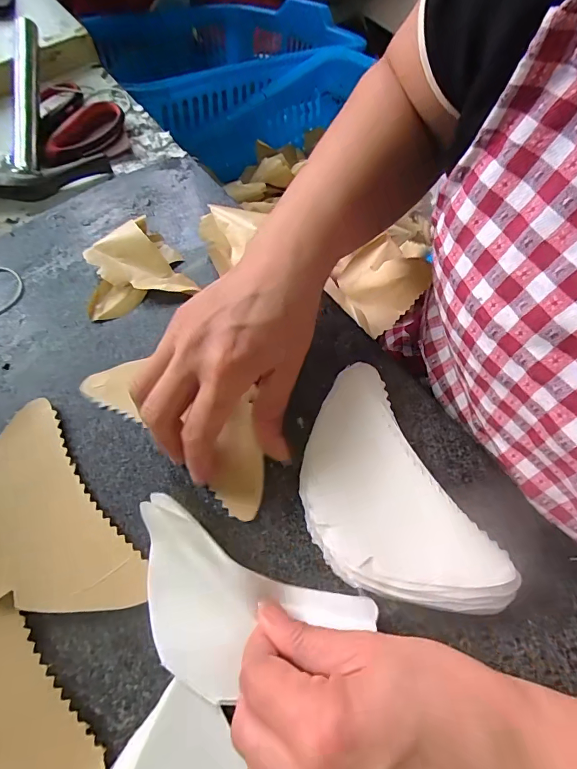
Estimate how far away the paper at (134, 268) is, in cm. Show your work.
Opposite edges: (90, 318), (197, 285)
Physical span ≈ 9.2 cm
Apparent span = sqrt((197 - 90)^2 + (318 - 285)^2) = 112 px
Focal length ≈ 410 px
Depth = focal length * physical span / apparent span = 410 * 9.2 / 112 = 33.7 cm
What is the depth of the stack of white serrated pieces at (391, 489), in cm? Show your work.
Opposite edges: (337, 375), (504, 609)
Physical span ≈ 17.8 cm
Apparent span = sqrt((504 - 337)^2 + (609 - 375)^2) = 287 px
Depth = focal length * physical span / apparent span = 410 * 17.8 / 287 = 25.4 cm
